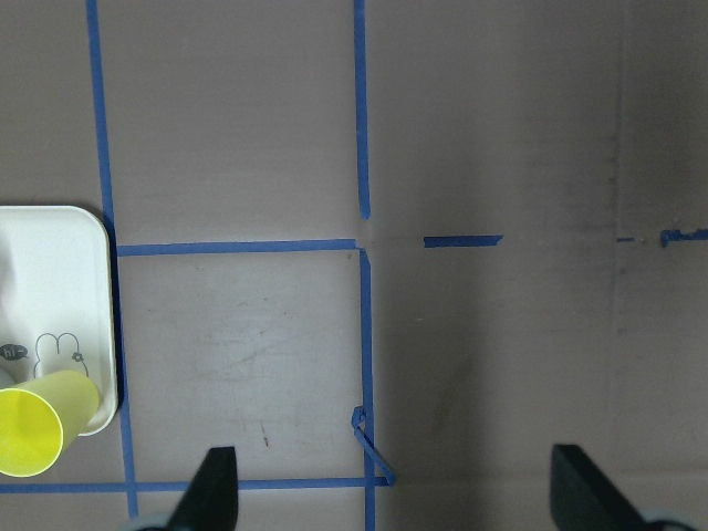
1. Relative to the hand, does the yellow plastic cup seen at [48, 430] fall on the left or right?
It's left for the yellow plastic cup seen at [48, 430].
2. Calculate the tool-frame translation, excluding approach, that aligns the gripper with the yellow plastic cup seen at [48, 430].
To line the gripper up with the yellow plastic cup seen at [48, 430] in its own frame, it should move 29.8 cm to the left and 12.6 cm down.
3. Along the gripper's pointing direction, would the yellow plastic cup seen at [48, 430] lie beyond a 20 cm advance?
yes
